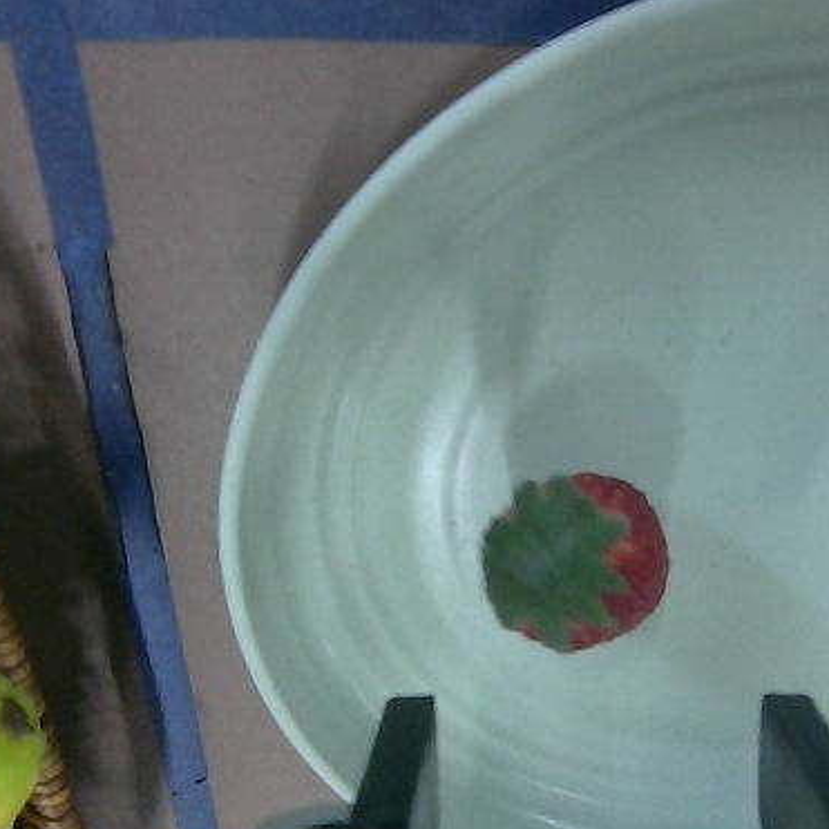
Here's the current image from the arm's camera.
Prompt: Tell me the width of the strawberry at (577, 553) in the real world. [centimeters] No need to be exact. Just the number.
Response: 3

